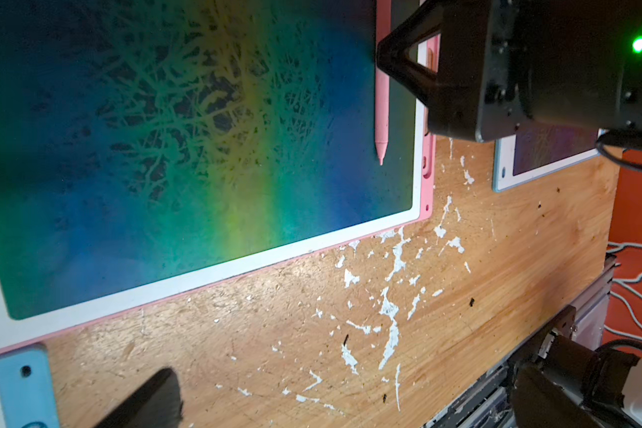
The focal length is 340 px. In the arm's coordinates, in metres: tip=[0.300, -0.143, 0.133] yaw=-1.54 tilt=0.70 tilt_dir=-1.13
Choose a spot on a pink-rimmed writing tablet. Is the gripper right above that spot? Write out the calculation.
Pink-rimmed writing tablet: at (123, 112)
Where the gripper would land: (219, 261)
Gap right in the picture ≈ -0.036 m
Gap up in the picture ≈ 0.072 m
Picture right, in the arm's axes = (cos(yaw), sin(yaw)) = (cos(-1.54), sin(-1.54)) = (0.031, -1.000)
Picture up, in the arm's axes = (-sin(yaw), cos(yaw)) = (1.000, 0.031)
Move = gap right × picture right + gap up × picture up = -0.036 × (0.031, -1.000) + 0.072 × (1.000, 0.031) = (0.071, 0.038) m
Goal = tip + move = (0.300, -0.143) + (0.071, 0.038) = (0.371, -0.105) m
Length of the move = √(0.071² + 0.038²) = 0.081 m
Lined up (within 0.02 m)? 0.081 ≥ 0.02, so no
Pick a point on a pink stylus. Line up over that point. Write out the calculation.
Pink stylus: at (382, 104)
Where the gripper would land: (219, 261)
Gap right in the picture ≈ 0.115 m
Gap up in the picture ≈ 0.078 m
Picture right, in the arm's axes = (cos(yaw), sin(yaw)) = (cos(-1.54), sin(-1.54)) = (0.031, -1.000)
Picture up, in the arm's axes = (-sin(yaw), cos(yaw)) = (1.000, 0.031)
Move = gap right × picture right + gap up × picture up = 0.115 × (0.031, -1.000) + 0.078 × (1.000, 0.031) = (0.082, -0.113) m
Goal = tip + move = (0.300, -0.143) + (0.082, -0.113) = (0.382, -0.256) m
Length of the move = √(0.082² + (-0.113)²) = 0.140 m
Lined up to begin with (within 0.02 m)? 0.140 ≥ 0.02, so no
